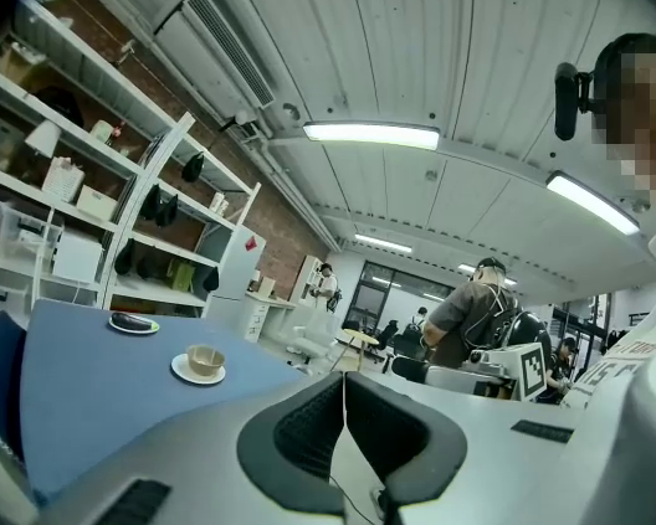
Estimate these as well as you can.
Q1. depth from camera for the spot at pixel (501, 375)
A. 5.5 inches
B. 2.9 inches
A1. A

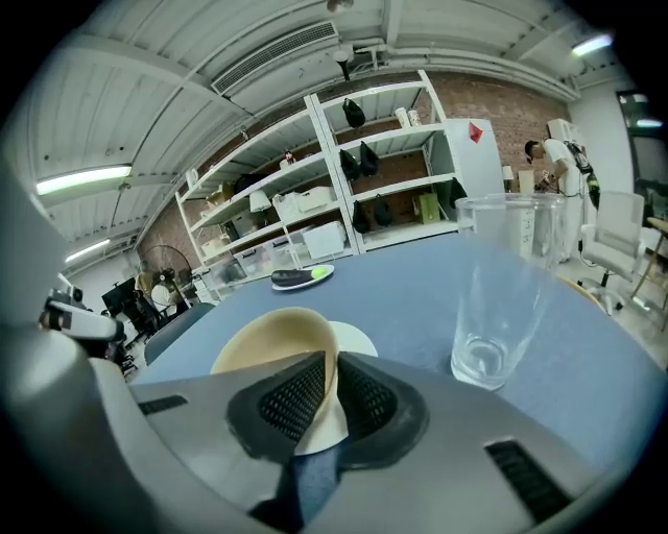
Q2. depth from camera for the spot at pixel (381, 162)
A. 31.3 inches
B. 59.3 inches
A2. B

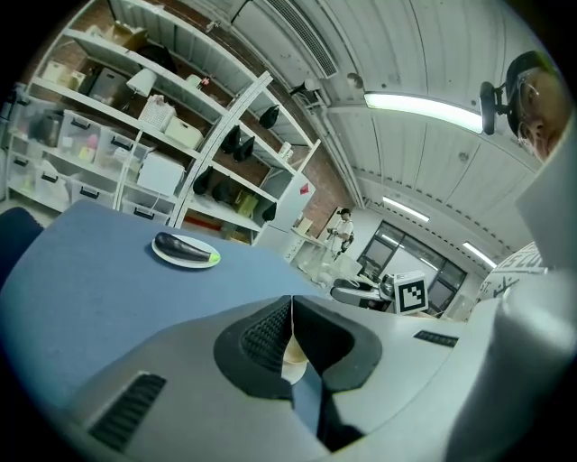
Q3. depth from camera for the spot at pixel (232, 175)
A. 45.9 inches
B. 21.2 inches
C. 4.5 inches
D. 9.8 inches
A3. A

